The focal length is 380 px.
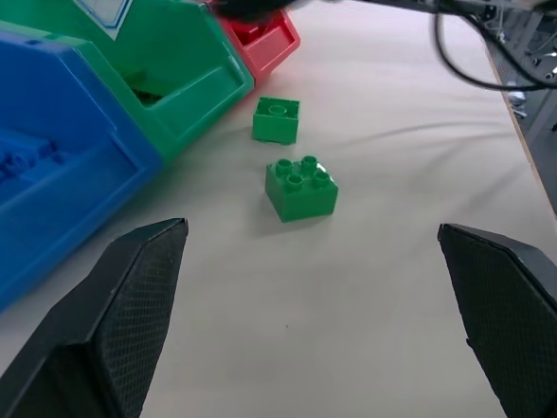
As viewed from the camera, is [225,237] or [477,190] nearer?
[225,237]

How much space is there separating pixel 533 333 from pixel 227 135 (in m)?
0.233

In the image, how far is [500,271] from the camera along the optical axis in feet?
0.241

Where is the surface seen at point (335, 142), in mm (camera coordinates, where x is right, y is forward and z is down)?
(42, 272, -48)

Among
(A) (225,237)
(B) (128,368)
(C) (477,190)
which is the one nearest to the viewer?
(B) (128,368)

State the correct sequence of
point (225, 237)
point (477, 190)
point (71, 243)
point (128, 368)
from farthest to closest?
point (477, 190) > point (225, 237) > point (71, 243) > point (128, 368)

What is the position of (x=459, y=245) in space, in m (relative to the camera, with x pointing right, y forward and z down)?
(0.046, 0.092, 0.009)

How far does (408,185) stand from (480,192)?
0.048 meters

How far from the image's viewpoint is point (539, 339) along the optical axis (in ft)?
0.205

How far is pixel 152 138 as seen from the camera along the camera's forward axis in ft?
0.596

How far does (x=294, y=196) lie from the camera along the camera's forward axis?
0.194 meters

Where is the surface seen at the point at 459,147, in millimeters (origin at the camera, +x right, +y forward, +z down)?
(139, 279, -47)

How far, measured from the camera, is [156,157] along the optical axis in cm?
17.9

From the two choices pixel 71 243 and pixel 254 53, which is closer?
pixel 71 243

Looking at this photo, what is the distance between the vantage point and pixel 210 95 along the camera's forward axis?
9.13 inches

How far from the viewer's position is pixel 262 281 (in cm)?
17.0

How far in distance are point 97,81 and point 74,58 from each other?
0.040ft

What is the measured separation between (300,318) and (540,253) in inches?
3.97

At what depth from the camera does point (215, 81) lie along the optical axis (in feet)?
0.783

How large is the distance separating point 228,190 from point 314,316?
9.6cm

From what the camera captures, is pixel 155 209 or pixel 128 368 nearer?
pixel 128 368

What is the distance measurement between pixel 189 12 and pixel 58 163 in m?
0.132

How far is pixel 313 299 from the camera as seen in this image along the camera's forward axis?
0.538 feet
